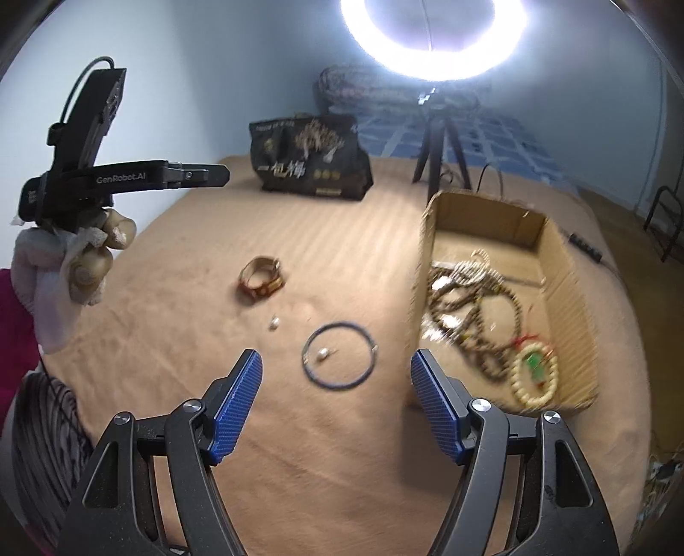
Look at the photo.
The estimated depth of the spot at (122, 385) from the camera is 24 cm.
The depth at the spot at (405, 285) is 29 cm.
As far as I can tell, the spot at (355, 334) is 26 cm from the camera.
The distance separating the spot at (355, 334) and the spot at (181, 257) is roughly 33 cm.
Looking through the camera, the spot at (181, 257) is about 39 cm away.
The spot at (381, 366) lies at a distance from the spot at (122, 385) of about 32 cm.
